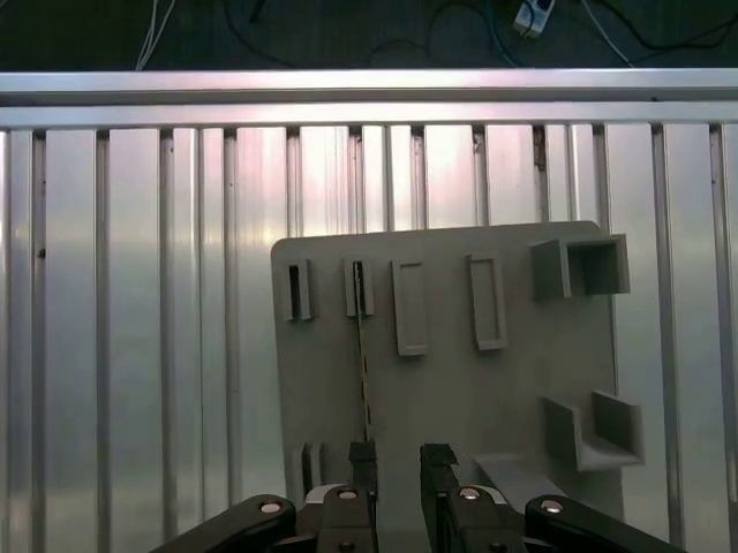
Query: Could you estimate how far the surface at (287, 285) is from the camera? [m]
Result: Approximately 0.258 m
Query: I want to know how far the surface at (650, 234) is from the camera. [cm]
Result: Approximately 29.5 cm
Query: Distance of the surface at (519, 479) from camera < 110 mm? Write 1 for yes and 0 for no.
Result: 0
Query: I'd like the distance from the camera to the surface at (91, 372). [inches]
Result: Approximately 11.0 in
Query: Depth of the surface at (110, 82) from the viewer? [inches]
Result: Approximately 11.2 in
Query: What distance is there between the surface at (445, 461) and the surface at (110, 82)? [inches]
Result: Approximately 11.7 in
